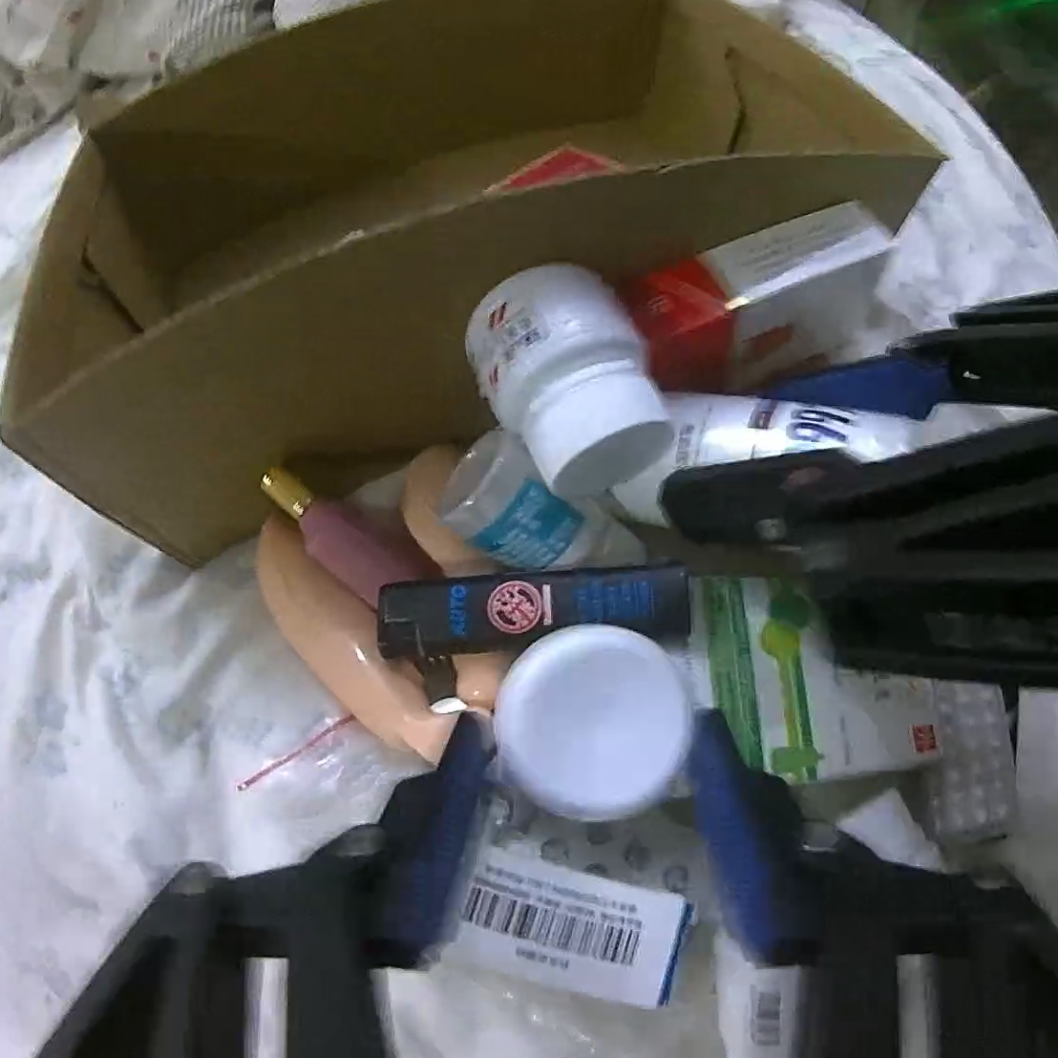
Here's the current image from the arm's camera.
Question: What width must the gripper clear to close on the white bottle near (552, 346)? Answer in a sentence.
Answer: Side to side, the width of the white bottle near (552, 346) is about 3.8 centimetres.

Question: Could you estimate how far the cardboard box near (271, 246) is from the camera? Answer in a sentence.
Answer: Seen from the camera, the cardboard box near (271, 246) lies at a depth of 22.2 centimetres.

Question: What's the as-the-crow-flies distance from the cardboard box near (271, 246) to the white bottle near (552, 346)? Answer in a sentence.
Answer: The actual distance between the cardboard box near (271, 246) and the white bottle near (552, 346) is close to 20.7 centimetres.

